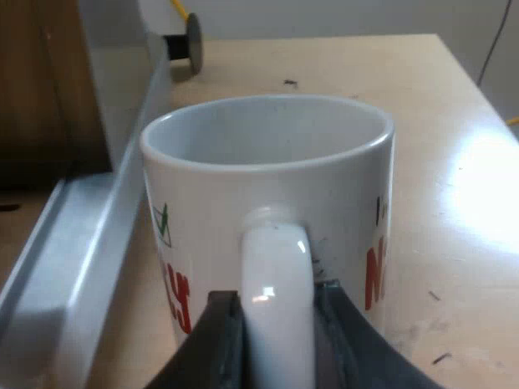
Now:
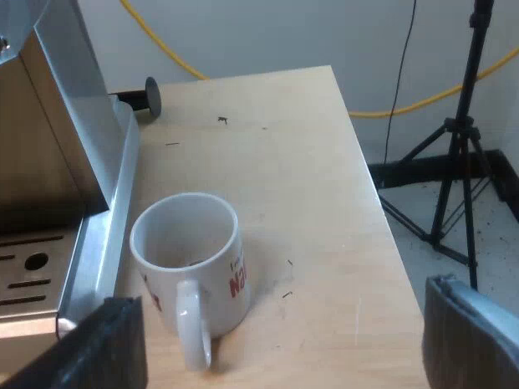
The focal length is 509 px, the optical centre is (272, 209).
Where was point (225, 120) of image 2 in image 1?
[294, 83]
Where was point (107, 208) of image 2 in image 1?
[110, 169]
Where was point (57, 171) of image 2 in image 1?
[22, 78]
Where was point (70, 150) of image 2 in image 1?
[51, 35]
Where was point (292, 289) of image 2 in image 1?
[449, 347]
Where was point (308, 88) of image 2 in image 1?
[411, 54]
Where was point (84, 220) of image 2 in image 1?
[65, 183]
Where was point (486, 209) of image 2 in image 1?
out of view
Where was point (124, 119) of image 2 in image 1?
[152, 54]
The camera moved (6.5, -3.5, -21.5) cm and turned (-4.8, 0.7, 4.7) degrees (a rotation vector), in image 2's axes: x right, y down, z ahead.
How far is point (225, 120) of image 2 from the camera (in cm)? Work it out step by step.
Same point in image 1: (294, 83)
Lens distortion: small
With the camera's turn undone = (294, 83) rotated by (4.8, -0.7, -4.7) degrees = (276, 36)
Shift in y = 36 − 120 = -84 px
Pixels from centre = 36 − 209 = -173 px
Depth = (focal length × move down − pixels from centre × move ahead) ÷ shift = (509 × (-3.5) − (-173) × (-21.5)) ÷ (-84) = (-1781.5 − 3719.5) ÷ (-84) = -5501 ÷ (-84) = 65.5 cm
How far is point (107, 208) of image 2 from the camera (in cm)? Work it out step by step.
Same point in image 1: (110, 169)
Lens distortion: small
With the camera's turn undone = (110, 169) rotated by (4.8, -0.7, -4.7) degrees = (97, 139)
Shift in y = 139 − 208 = -69 px
Pixels from centre = 139 − 209 = -70 px
Depth = (focal length × move down − pixels from centre × move ahead) ÷ shift = (509 × (-3.5) − (-70) × (-21.5)) ÷ (-69) = (-1781.5 − 1505) ÷ (-69) = -3286.5 ÷ (-69) = 47.6 cm
